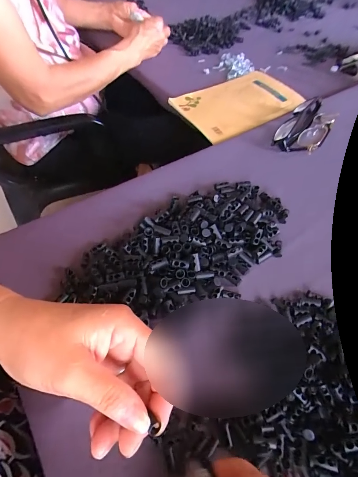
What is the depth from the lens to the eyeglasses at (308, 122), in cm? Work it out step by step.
Edge pixels: (321, 99), (278, 148)
Real span across the line of sight ≈ 10.1 cm
Span in pixels = sqrt((321 - 278)^2 + (148 - 99)^2) = 65 px
Focal length ≈ 290 px
Distance from the camera = focal length * real span / span in pixels = 290 * 10.1 / 65 = 45.1 cm
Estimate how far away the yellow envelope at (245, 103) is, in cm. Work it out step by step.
Edge pixels: (168, 102), (304, 100)
Real span across the line of sight ≈ 24.3 cm
Span in pixels = sqrt((304 - 168)^2 + (102 - 100)^2) = 136 px
Distance from the camera = focal length * real span / span in pixels = 290 * 24.3 / 136 = 51.8 cm
